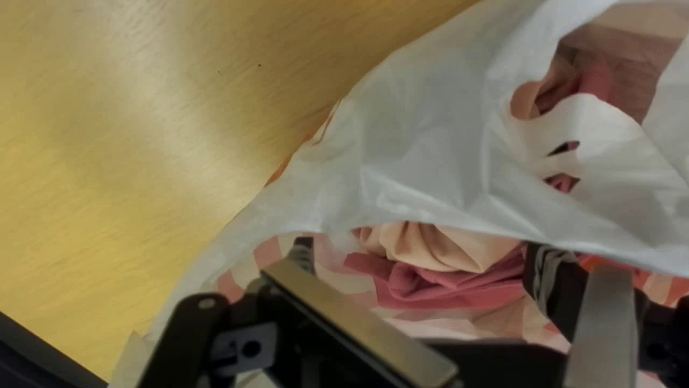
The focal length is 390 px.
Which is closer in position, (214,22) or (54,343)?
(214,22)

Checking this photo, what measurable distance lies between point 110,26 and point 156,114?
0.238 feet

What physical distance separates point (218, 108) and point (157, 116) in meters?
0.057

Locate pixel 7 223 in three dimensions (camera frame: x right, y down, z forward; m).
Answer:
(-0.373, 0.030, 0.434)

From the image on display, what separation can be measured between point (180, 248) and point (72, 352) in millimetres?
297

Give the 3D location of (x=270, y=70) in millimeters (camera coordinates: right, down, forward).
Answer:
(-59, -97, 307)

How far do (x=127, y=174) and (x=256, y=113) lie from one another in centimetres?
15.2

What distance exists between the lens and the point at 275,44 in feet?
0.968

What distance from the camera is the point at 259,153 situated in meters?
0.349

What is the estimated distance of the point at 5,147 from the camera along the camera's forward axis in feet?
1.239

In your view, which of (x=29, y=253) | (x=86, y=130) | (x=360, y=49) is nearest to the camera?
(x=360, y=49)

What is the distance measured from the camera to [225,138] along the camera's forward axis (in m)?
0.345

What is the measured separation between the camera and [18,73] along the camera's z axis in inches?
13.11

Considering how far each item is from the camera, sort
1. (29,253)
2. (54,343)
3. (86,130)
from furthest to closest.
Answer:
(54,343) → (29,253) → (86,130)

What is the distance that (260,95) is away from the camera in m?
0.319

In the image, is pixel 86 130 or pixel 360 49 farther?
pixel 86 130

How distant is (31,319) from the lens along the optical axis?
0.527 m

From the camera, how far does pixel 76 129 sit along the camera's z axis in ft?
1.172

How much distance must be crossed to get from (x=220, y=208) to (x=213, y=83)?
127 millimetres

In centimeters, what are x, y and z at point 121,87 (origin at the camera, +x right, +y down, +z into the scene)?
(-18.8, -9.1, 32.9)

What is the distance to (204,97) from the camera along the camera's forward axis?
1.070ft

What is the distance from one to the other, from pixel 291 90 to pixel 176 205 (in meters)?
0.177

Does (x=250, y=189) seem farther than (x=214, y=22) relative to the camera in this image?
Yes
